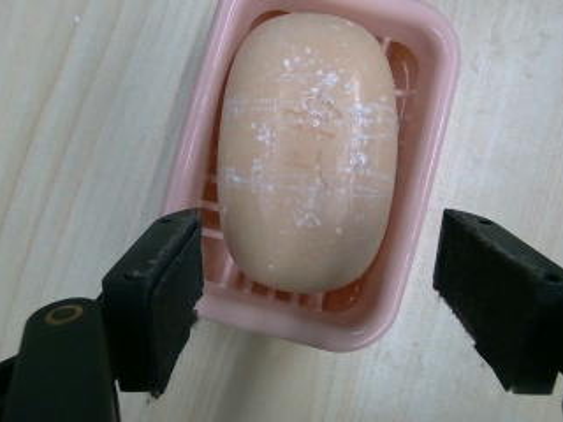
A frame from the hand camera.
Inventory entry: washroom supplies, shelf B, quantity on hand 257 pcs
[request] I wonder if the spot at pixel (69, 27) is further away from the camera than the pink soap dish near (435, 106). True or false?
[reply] True
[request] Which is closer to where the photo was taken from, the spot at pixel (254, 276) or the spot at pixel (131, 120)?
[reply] The nearer one is the spot at pixel (254, 276).
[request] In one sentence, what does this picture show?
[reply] A peach-coloured oval bar of soap with white marks rests in a pink slatted dish on a pale wood-grain surface, with black gripper fingers on either side.
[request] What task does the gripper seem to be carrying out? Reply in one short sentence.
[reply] It seems to be lining up to grasp, or having just released, the item between its fingers.
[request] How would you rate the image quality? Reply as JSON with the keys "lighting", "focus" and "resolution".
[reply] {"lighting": "soft and fairly even", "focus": "slightly soft", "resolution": "low"}
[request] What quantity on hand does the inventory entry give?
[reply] 257 pcs
